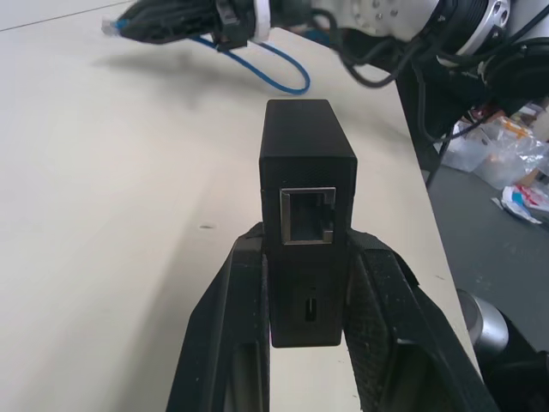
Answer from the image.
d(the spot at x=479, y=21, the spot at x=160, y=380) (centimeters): 33.1
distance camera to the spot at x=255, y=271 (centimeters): 7.2
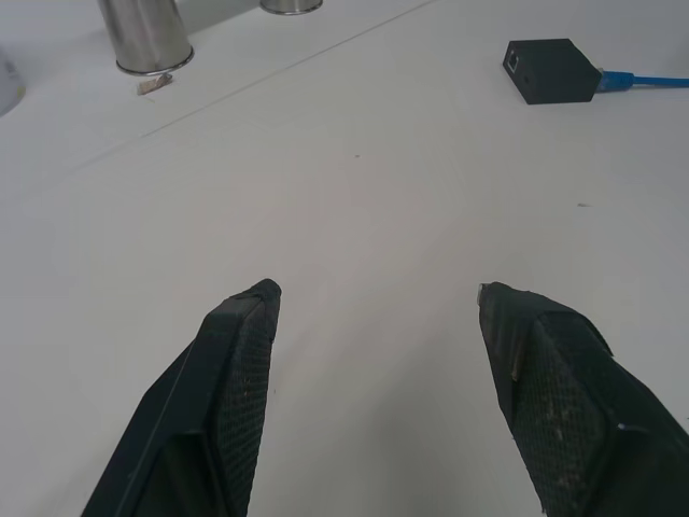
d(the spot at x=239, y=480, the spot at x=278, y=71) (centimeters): 31.3
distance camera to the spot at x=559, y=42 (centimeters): 29.9
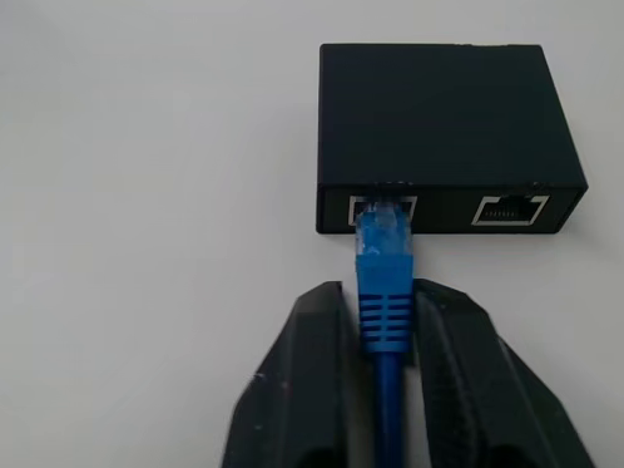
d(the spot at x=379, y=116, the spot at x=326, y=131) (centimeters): 1.3
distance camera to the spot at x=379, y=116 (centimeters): 11.2
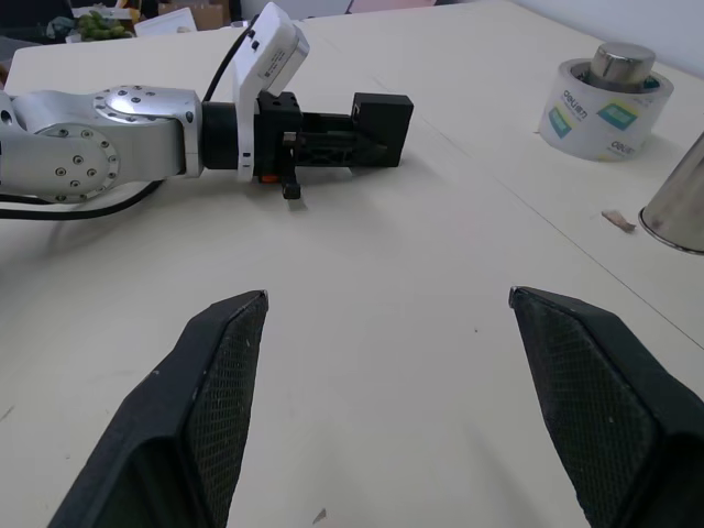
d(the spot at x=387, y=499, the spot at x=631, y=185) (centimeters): 34.2
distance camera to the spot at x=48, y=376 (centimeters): 22.0
